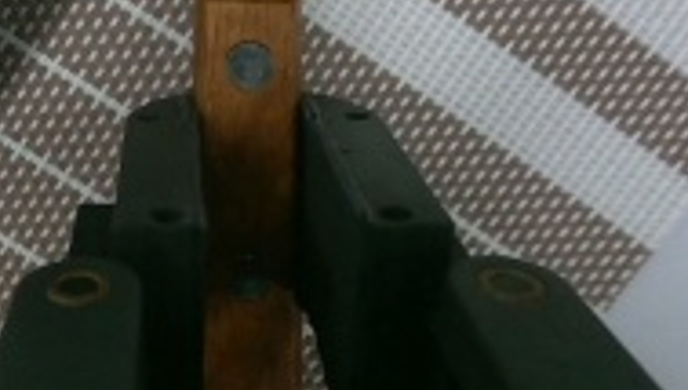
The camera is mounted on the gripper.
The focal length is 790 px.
Work out how far the knife at column 249, row 34 is from the spot at pixel column 358, row 355.
Answer:
Around 3.6 centimetres, point to point.
What's the distance from my viewpoint to the knife at column 249, row 34?
Answer:
It's about 8.7 centimetres away.
Given the spot at pixel column 617, row 34 and the spot at pixel column 358, row 355, return the one farther from the camera.
Answer:
Looks like the spot at pixel column 617, row 34.
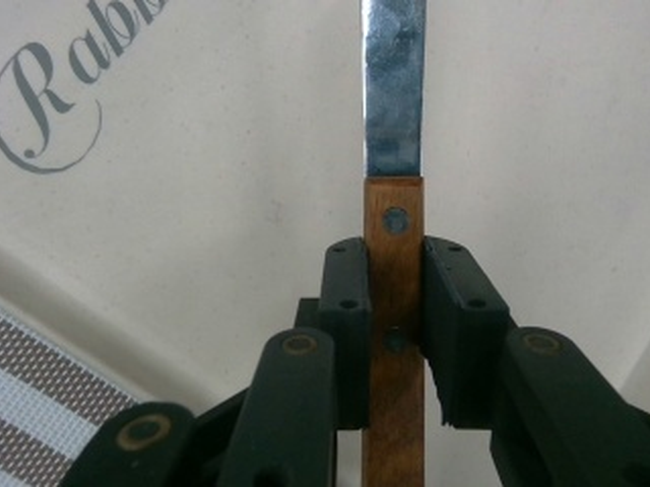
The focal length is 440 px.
Work out how far the blade at column 395, row 92 is from the spot at pixel column 187, row 372.
Answer:
Around 10.1 centimetres, point to point.
What's the distance from my viewpoint to the spot at pixel column 145, row 23?
Answer:
It's about 13.7 centimetres away.
Given the spot at pixel column 21, row 189 and the blade at column 395, row 92, return the one farther from the camera.
Answer:
Looks like the spot at pixel column 21, row 189.
